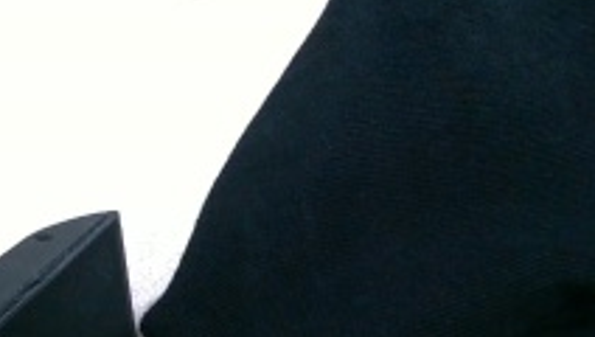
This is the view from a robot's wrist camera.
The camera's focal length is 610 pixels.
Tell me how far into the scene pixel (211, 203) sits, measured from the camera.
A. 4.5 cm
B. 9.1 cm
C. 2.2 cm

B. 9.1 cm

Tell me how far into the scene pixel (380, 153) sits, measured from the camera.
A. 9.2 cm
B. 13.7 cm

A. 9.2 cm

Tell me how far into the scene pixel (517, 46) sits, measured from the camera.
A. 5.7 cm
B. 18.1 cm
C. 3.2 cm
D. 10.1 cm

D. 10.1 cm

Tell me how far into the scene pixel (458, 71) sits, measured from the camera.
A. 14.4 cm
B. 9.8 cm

B. 9.8 cm

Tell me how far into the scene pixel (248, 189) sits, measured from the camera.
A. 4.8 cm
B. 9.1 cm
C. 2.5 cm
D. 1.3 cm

B. 9.1 cm

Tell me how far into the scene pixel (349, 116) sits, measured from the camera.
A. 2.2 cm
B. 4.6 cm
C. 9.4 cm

C. 9.4 cm

